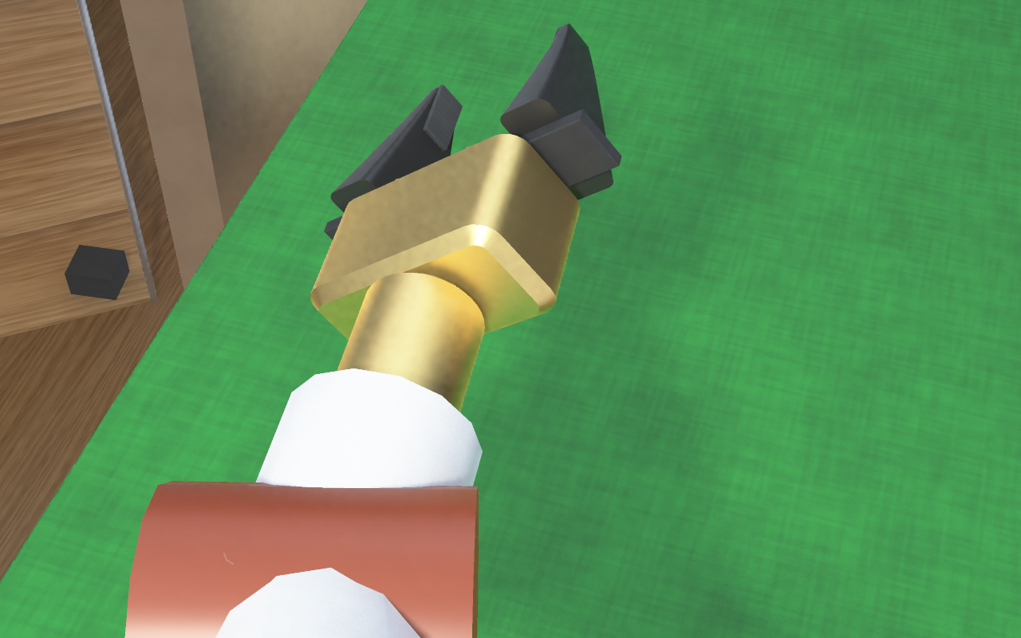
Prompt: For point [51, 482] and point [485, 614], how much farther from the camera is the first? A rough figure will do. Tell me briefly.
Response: I'd say 117 centimeters.

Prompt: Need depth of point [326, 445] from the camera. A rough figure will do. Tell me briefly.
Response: Roughly 43 centimeters.

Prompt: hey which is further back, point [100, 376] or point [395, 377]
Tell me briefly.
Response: I think point [100, 376].

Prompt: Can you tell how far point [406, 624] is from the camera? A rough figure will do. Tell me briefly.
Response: The depth is 38 centimeters.

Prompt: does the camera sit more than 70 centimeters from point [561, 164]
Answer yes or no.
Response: no

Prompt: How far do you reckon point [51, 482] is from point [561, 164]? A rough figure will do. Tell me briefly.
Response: Roughly 160 centimeters.

